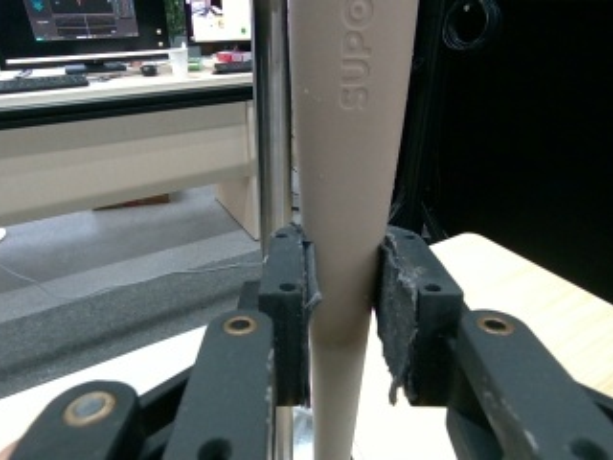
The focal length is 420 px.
Input: depth from camera for the point at <470, 183>
Answer in meters.
Output: 1.42 m
Input: depth from camera for the point at <62, 110>
Answer in meters.
Output: 0.91 m
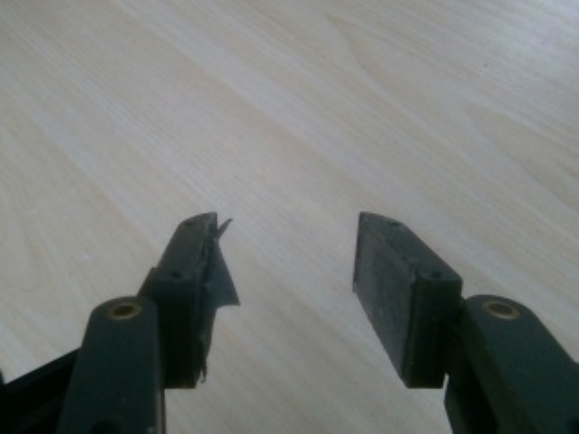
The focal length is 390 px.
Input: depth from camera for the point at <236, 205>
Answer in meters.
Output: 0.18 m
Input: depth from camera for the point at <507, 395>
Answer in meters.
Output: 0.06 m
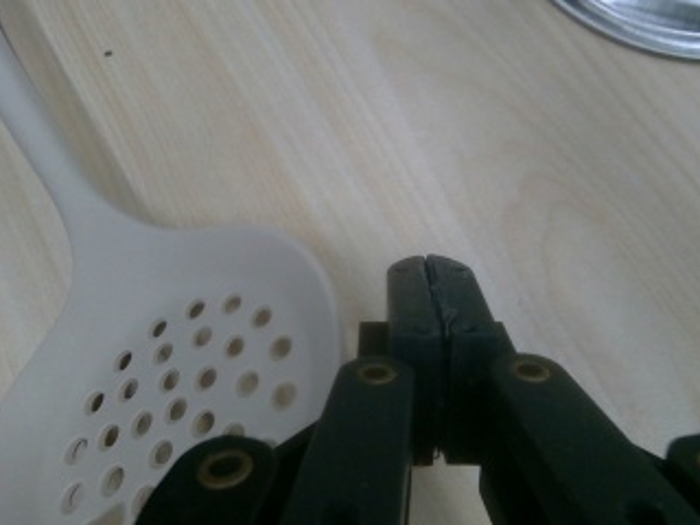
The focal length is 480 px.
Input: depth from camera for the point at <267, 342>
Answer in meters.
Output: 0.14 m
Input: depth from camera for the point at <506, 252>
Answer in meters.
Output: 0.16 m
